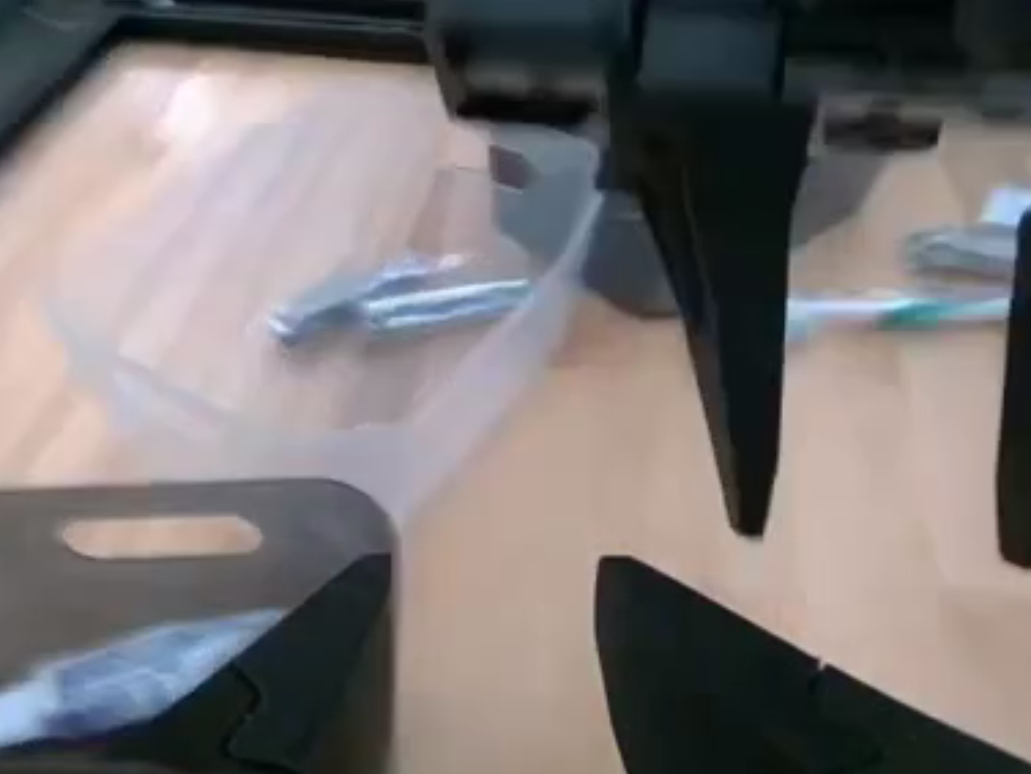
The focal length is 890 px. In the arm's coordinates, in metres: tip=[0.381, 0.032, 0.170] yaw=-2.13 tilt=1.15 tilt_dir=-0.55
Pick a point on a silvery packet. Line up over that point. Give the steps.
Silvery packet: at (384, 283)
Going straight down, the gripper lands: below the picture
Offset right in the picture ~ -0.029 m
Offset up in the picture ~ 0.282 m
Picture right, in the arm's axes = (cos(yaw), sin(yaw)) = (cos(-2.13), sin(-2.13)) = (-0.531, -0.848)
Picture up, in the arm's axes = (-sin(yaw), cos(yaw)) = (0.848, -0.531)
Move = offset right * picture right + offset up * picture up = -0.029 * (-0.531, -0.848) + 0.282 * (0.848, -0.531) = (0.255, -0.125) m
New position = tip + move = (0.381, 0.032) + (0.255, -0.125) = (0.636, -0.093) m
Distance to move = sqrt(0.255**2 + (-0.125)**2) = 0.284 m
Lined up before the move (within 0.02 m)? 0.284 >= 0.02, so no
